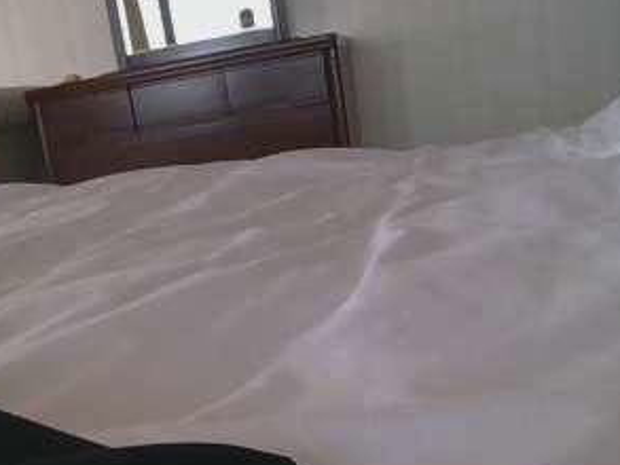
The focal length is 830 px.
Work out how far the point at 278,375 is from the camera's viewpoint. In m, please. A rough figure will do. Leave out the unit.
0.4
Quick one: the point at 612,436 or the point at 288,377, which is farther out from the camera?
point at 288,377
Report the depth value at the point at 299,146. In m, please. A rough figure will do. Leave out the unit.
3.0
What is the distance between the camera and the point at 66,151 (m)? A rough figure will do. Leave out the unit.
3.1
What is the depth value of the point at 407,70 (m)? A rough figure will do. Leave out the unit.
3.3
How far into the scene is the point at 597,62, counting from the camera (m)? A rough figure will do. Leave out the unit.
3.2
What distance is there between the point at 597,62 and the point at 278,375 (m)? A rough figure will do. Leave out the unit.
3.1
